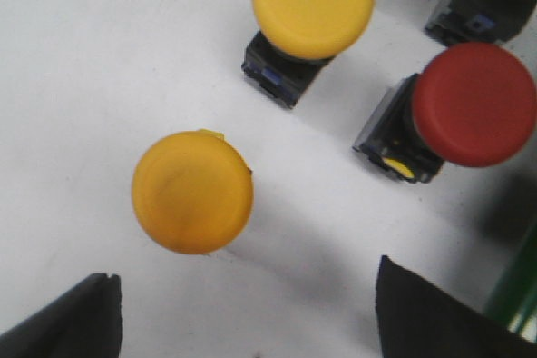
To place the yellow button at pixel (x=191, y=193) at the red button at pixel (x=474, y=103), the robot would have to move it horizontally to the right in the image.
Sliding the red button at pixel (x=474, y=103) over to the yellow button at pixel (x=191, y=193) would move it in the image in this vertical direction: down.
